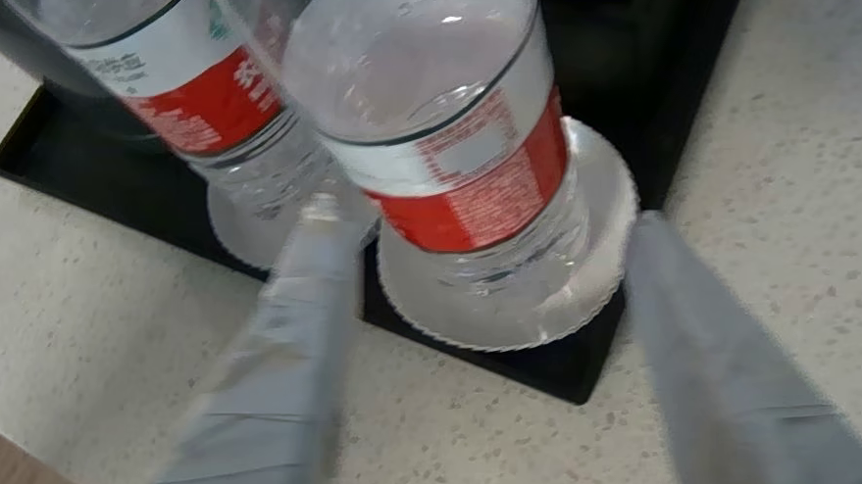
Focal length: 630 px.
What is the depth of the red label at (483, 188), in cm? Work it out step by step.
Real size: about 5.4 cm
Edges: (400, 234), (565, 144)
Size in the image = sqrt((565 - 400)^2 + (234 - 144)^2) = 188 px
Depth = focal length * real size / size in the image = 630 * 5.4 / 188 = 18.1 cm
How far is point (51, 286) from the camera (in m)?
0.319
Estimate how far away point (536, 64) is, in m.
0.148
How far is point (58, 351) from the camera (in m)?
0.302
